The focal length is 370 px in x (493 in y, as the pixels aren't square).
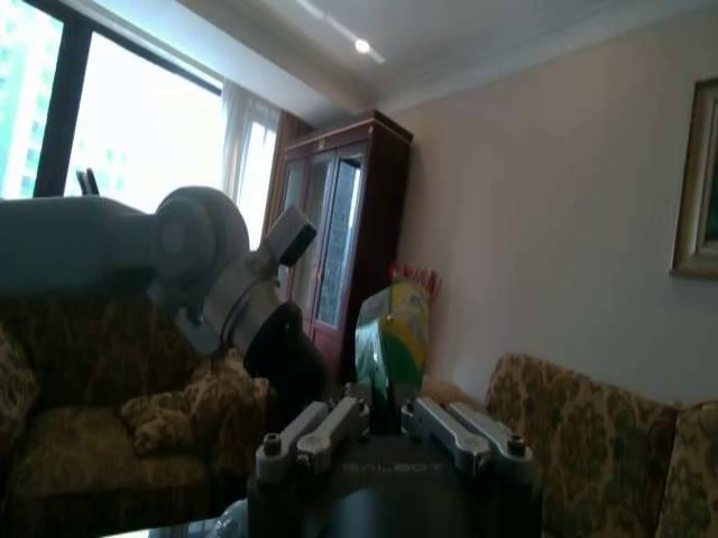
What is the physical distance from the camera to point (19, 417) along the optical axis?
3.808 ft

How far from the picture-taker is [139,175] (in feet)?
11.469

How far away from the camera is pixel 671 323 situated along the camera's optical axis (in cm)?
159.5

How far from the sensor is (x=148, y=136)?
3.515 metres

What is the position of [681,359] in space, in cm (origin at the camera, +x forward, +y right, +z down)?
(155.3, 137.5, 27.6)

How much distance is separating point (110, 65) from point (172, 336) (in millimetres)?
2670

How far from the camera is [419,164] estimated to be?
290.4cm

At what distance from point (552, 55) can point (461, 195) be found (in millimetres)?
821

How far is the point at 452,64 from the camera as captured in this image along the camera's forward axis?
2.766m

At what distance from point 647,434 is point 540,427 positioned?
0.391 metres

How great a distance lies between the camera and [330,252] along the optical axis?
302.3cm

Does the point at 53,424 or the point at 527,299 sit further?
the point at 527,299

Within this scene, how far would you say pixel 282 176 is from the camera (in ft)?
13.063

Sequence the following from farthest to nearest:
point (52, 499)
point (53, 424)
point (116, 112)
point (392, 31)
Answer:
1. point (116, 112)
2. point (392, 31)
3. point (53, 424)
4. point (52, 499)

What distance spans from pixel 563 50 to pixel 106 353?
267.4cm

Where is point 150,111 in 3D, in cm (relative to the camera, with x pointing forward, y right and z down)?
(351.7, -204.4, -118.1)

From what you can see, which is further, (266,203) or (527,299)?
(266,203)

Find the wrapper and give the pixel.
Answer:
(392, 337)
